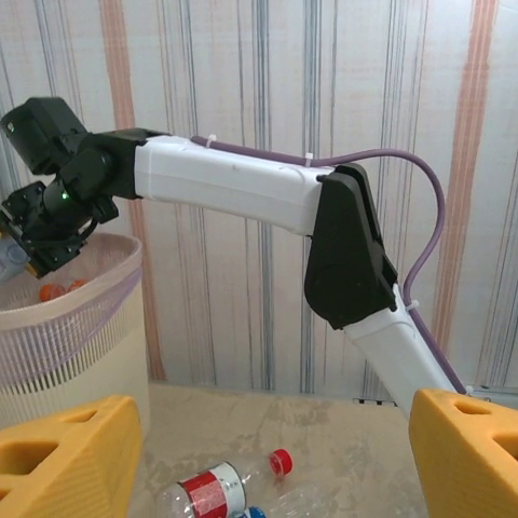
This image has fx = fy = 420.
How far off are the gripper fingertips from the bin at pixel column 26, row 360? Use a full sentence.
Right now, the bin is 41.6cm from the gripper tips.

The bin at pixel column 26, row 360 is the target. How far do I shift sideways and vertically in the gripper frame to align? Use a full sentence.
The sideways and vertical offset from the gripper's axis to the bin at pixel column 26, row 360 is 24.7cm left and 20.8cm down.

